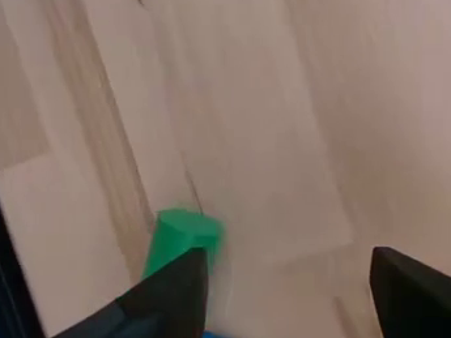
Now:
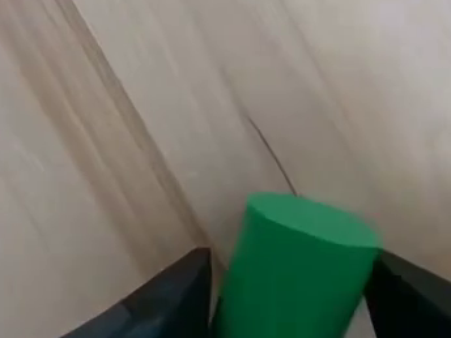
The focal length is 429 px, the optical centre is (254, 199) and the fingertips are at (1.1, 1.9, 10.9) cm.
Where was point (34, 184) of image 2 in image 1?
[75, 189]
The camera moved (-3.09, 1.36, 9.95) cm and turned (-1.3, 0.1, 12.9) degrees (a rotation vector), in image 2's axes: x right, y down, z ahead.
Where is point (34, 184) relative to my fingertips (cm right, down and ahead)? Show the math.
Same point in image 1: (75, 189)
Lens distortion: small
Without the rotation = (75, 189) rotated by (1.3, -0.1, -12.9) degrees = (75, 220)
Shift in x = 75 − 34 = 41 px
Pixels from centre = 75 − 254 = -179 px
Depth = (focal length × move right − pixels from centre × move ahead) / shift = (429 × (-3.09) − (-179) × 9.95) / 41 = (-1325.61 − (-1781.05)) / 41 = 455.44 / 41 = 11.1 cm
Right of the camera = (x − centre x) × depth / focal length = (34 − 254) × 11.1 / 429 = -5.7 cm
Down from the camera = (y − centre y) × depth / focal length = (184 − 199) × 11.1 / 429 = -0.4 cm
Offset = (right, down, depth) − fingertips = (-5.7, -0.4, 11.1) − (1.1, 1.9, 10.9) = (-6.8, -2.3, 0.2) cm
Would the fingertips close on that exact spot? no
